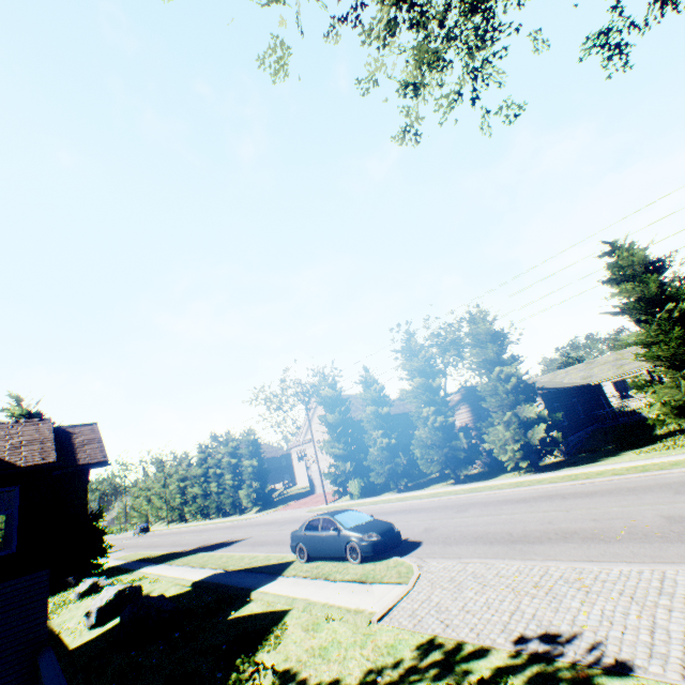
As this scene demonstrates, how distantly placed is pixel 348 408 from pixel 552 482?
1981 centimetres

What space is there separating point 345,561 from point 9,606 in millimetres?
10599

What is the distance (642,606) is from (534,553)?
3.47m

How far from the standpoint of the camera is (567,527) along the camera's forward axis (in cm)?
1020

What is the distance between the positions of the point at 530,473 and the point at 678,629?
17.6m

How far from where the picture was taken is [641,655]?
15.4 ft

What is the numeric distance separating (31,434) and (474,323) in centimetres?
2439

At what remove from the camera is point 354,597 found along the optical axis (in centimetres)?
893

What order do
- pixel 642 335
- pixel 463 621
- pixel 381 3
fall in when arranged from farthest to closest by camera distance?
pixel 642 335
pixel 381 3
pixel 463 621

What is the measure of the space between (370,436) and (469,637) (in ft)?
75.5

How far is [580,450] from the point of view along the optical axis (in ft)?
79.2

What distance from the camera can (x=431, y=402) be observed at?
25938mm

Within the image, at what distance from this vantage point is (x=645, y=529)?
866 cm

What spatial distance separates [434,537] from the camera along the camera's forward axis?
1271 centimetres

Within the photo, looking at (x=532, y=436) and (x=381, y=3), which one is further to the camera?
(x=532, y=436)

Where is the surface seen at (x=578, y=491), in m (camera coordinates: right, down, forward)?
(9.58, 6.06, 13.90)

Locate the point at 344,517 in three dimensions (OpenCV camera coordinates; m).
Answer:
(0.06, 6.70, 13.11)

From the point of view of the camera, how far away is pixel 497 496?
17.1m

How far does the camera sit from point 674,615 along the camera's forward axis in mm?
5219

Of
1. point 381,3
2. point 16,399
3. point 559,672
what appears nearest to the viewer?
point 559,672

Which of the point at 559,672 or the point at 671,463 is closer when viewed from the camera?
the point at 559,672

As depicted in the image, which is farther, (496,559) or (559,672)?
(496,559)

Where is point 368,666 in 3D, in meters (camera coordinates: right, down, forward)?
(0.46, 5.74, 6.07)
